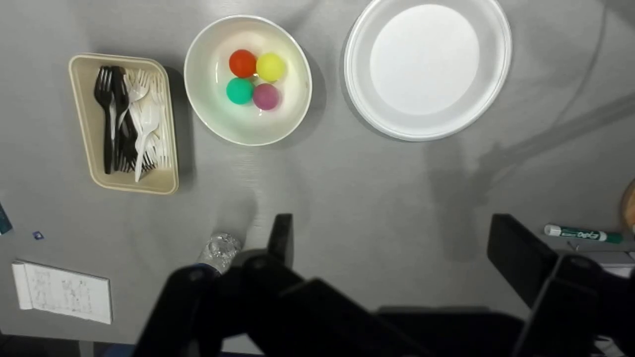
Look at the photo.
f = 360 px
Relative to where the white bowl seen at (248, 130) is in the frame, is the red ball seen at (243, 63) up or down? up
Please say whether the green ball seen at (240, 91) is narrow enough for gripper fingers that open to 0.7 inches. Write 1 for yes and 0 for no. 0
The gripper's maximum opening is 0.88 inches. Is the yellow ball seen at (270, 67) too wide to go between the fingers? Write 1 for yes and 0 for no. 1
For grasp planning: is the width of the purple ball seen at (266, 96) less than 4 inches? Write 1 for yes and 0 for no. 1
